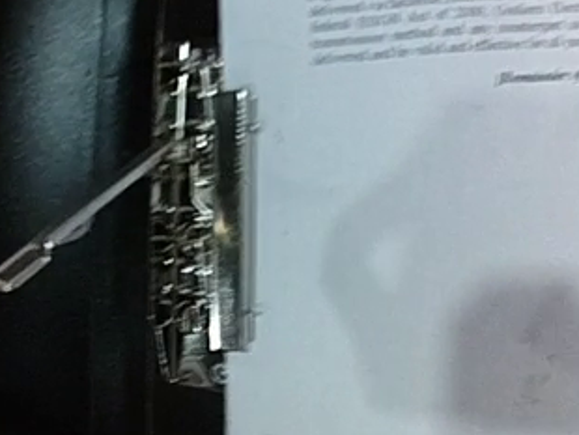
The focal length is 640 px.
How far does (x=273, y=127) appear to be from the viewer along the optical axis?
16.8 centimetres

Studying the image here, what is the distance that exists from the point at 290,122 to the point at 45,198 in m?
0.082

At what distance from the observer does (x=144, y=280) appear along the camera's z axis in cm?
17.9

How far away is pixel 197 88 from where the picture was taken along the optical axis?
17.3 centimetres

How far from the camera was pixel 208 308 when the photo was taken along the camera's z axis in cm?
17.2

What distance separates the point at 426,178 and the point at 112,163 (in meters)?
0.090

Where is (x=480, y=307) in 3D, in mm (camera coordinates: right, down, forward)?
(48, 23, 155)

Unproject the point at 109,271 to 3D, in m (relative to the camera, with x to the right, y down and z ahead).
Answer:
(-0.053, 0.016, 0.183)

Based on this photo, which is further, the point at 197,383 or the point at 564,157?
the point at 197,383

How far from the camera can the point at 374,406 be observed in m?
0.162

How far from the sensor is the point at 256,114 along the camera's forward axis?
0.170 meters

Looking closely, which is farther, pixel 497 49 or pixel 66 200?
pixel 66 200

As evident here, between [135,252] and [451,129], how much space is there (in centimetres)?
9.4

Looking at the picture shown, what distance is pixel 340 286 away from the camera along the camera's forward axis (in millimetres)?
164

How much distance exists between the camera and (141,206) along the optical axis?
0.587ft

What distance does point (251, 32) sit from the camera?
0.170 meters

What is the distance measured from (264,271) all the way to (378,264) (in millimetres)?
30

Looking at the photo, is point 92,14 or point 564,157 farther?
point 92,14

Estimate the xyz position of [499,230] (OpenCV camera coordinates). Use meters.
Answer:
(0.052, 0.004, 0.154)

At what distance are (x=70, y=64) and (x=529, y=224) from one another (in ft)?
0.465

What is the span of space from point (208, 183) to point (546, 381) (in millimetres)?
103
